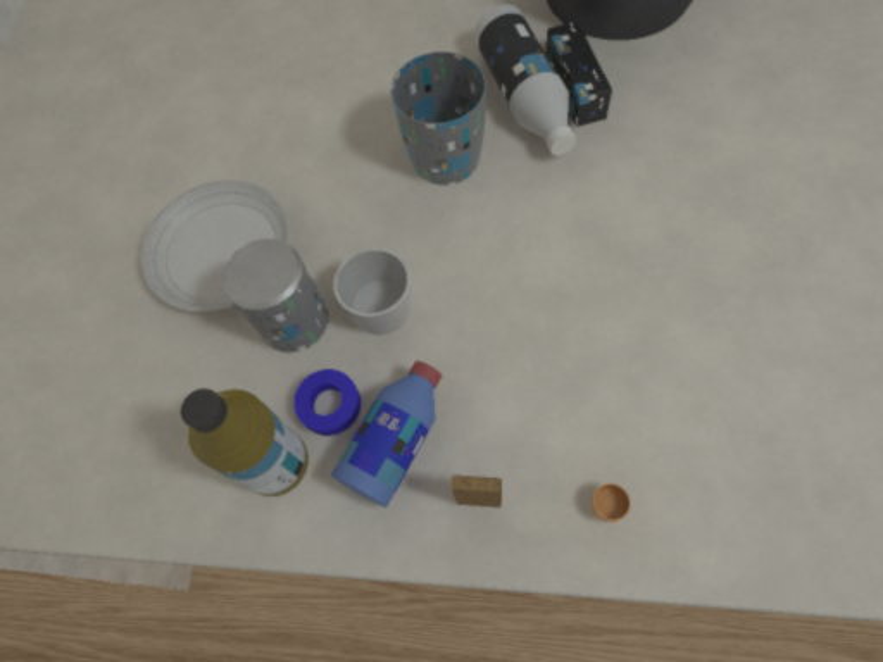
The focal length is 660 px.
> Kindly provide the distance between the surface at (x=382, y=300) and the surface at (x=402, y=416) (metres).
0.155
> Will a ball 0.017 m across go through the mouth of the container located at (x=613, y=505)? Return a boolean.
True
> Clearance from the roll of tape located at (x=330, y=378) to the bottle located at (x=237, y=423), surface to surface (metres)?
0.011
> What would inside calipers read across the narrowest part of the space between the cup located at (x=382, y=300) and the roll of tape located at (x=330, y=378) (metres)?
0.051
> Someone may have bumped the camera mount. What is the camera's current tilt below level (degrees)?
65
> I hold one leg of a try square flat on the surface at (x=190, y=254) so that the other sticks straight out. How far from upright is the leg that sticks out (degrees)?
0
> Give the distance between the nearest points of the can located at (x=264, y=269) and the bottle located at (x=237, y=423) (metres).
0.080
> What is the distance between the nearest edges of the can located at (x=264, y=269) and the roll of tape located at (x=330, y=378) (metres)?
0.035
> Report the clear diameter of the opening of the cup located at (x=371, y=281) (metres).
0.070
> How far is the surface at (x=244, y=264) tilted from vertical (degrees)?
90
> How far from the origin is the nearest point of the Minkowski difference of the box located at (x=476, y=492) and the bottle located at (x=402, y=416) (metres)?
0.046
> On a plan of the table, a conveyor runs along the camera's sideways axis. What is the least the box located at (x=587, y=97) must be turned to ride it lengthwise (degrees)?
75
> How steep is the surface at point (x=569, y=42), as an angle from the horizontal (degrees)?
0
